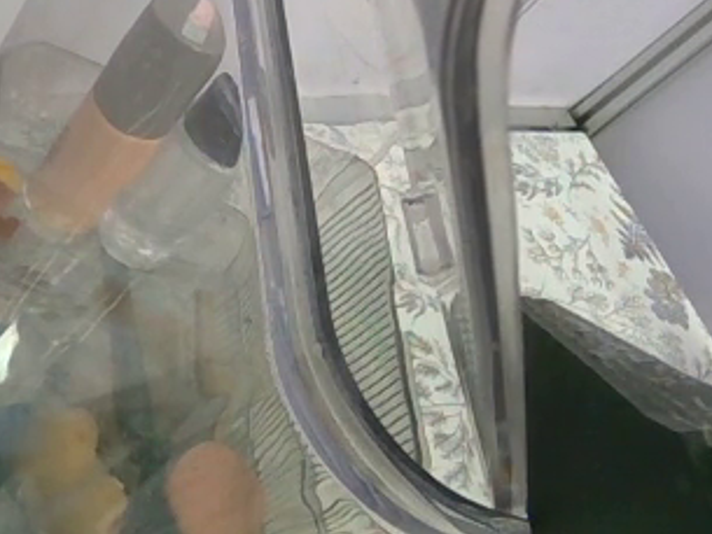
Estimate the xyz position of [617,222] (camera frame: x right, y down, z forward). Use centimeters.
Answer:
(22.7, -4.1, 92.5)

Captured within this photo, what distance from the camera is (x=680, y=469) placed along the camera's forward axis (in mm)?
95

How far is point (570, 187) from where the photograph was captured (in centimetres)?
91.0

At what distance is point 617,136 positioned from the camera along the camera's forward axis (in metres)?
1.035

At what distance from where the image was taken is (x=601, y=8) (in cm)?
85.1

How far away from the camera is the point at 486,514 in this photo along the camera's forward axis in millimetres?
140

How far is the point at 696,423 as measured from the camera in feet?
0.325

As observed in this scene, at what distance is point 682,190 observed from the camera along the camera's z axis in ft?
3.268

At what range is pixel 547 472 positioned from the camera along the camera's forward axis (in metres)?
0.131

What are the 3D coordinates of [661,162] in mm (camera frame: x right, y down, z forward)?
(290, -103, 1006)

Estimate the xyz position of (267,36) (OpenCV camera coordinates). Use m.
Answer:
(-0.016, -0.041, 0.176)

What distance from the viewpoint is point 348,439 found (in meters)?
0.141
